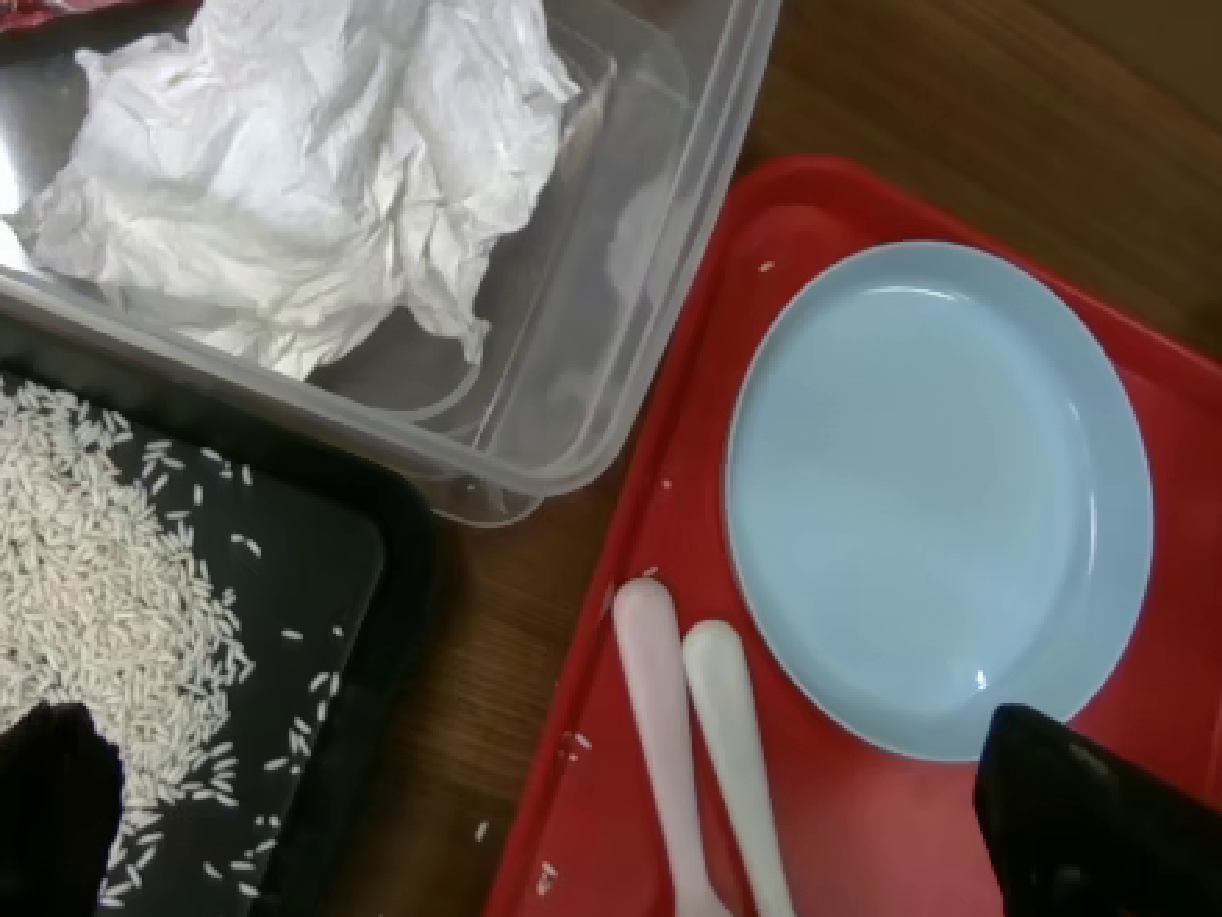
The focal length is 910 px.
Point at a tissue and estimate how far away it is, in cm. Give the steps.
Position in the image: (315, 151)
Edges: (129, 47), (535, 205)
Apparent size = √((535 − 129)² + (205 − 47)²) = 436 px
Physical size ≈ 12.7 cm
Distance from the camera = focal length × physical size / apparent size = 910 × 12.7 / 436 = 26.5 cm
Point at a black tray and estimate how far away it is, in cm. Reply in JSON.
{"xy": [340, 582], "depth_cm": 27.5}
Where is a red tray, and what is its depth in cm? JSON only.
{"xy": [890, 871], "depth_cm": 31.6}
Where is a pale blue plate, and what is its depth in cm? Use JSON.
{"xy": [940, 484], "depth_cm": 34.1}
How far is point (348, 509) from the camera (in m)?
0.279
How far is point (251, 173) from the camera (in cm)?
24.2
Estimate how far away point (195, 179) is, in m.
0.241
